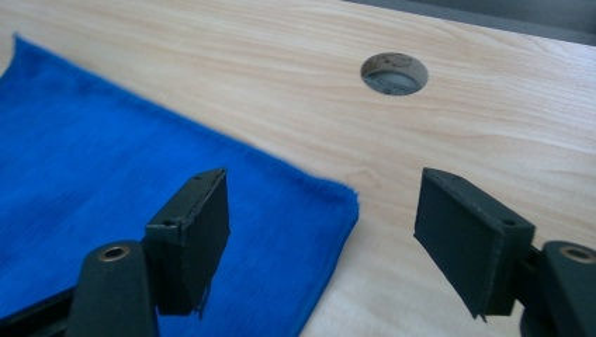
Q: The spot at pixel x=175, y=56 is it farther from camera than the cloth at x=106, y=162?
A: yes
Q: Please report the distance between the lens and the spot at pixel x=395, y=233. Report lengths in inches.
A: 6.3in
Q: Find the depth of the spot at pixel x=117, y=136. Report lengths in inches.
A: 8.2in
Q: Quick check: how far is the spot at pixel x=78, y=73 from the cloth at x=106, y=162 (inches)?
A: 4.1in
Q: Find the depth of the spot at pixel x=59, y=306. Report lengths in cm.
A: 5.9cm
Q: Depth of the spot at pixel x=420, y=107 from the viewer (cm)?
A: 20.9cm
